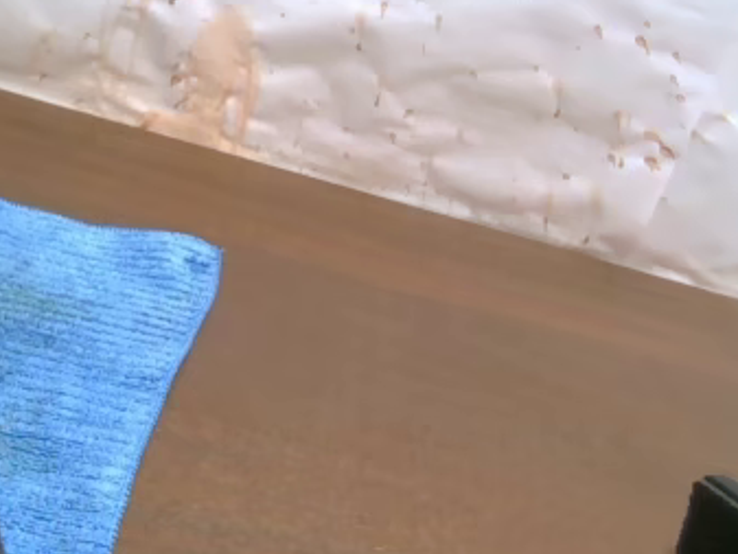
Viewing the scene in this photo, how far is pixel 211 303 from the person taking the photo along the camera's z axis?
0.416m

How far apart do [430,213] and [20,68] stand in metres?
0.370

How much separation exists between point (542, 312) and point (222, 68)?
0.319 metres

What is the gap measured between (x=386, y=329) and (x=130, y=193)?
0.207 metres

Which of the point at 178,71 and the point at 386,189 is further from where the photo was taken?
the point at 386,189

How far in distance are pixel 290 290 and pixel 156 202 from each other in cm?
12.5

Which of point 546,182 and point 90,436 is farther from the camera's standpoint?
point 546,182

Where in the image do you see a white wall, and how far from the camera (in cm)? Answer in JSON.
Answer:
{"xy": [515, 42], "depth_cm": 56.5}

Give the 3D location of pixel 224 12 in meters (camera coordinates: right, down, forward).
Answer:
(-0.116, -0.212, 0.555)

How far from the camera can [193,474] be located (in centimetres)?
30.8

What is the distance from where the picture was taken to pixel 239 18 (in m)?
0.557

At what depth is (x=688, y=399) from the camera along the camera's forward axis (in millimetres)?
489

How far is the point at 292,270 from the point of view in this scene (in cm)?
47.5

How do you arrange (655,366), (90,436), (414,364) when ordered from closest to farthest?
(90,436) < (414,364) < (655,366)

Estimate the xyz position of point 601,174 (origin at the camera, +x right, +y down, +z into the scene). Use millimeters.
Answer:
(195, -88, 613)

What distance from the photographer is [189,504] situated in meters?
0.294

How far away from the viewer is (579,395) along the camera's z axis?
0.454 meters

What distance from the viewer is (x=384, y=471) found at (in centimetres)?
34.6
